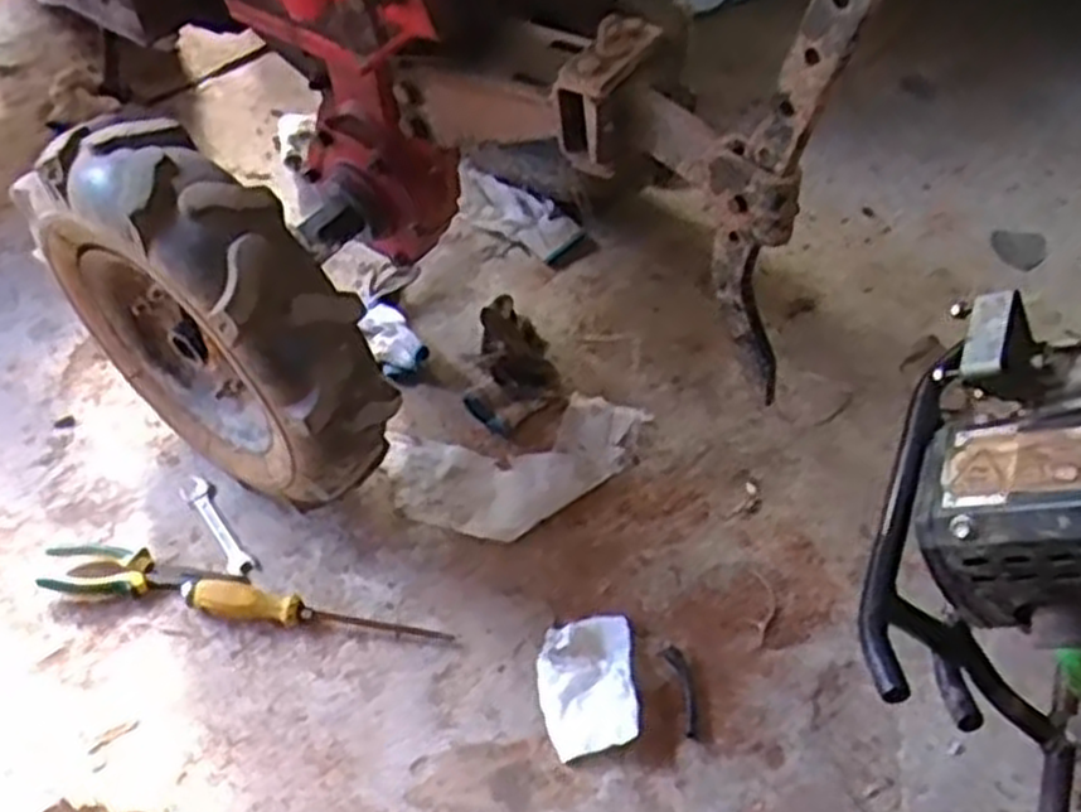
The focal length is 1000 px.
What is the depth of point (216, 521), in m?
1.178
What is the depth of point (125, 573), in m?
1.114
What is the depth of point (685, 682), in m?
1.085
